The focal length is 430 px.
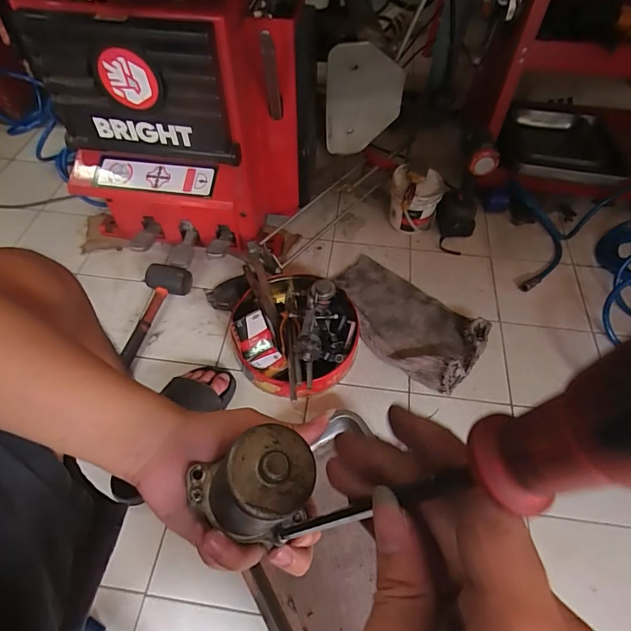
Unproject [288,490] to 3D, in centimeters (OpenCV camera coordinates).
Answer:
(-1.4, 9.0, 22.0)

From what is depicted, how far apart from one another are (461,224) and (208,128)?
65.3cm

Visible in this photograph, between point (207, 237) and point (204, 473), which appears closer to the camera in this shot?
point (204, 473)

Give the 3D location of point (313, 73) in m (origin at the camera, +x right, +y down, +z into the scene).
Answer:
(-0.005, -0.568, 1.003)

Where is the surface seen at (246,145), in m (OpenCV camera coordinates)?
(-0.158, -0.388, 0.971)

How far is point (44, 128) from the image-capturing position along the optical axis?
124.6 centimetres

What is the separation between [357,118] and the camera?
0.951 meters

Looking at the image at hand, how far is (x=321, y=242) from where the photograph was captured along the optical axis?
1.080 meters

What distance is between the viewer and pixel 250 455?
223mm

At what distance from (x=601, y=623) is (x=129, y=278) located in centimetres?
107.5

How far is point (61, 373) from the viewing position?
288 mm

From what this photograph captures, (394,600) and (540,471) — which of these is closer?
(540,471)

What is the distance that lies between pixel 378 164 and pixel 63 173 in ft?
2.696

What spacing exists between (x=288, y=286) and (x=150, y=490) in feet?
2.330

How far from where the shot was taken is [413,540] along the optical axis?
150mm

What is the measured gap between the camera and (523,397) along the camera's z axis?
857 mm

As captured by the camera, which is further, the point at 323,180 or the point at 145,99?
the point at 323,180

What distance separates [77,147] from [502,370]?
37.96 inches

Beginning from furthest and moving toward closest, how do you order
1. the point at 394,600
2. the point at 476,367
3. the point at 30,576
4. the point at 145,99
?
the point at 476,367, the point at 145,99, the point at 30,576, the point at 394,600

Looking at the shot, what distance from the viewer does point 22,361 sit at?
0.283 m

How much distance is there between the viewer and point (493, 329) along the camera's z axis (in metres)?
0.929

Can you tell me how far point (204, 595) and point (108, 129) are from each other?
2.705ft

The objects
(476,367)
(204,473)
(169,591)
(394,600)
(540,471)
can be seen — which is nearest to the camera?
(540,471)
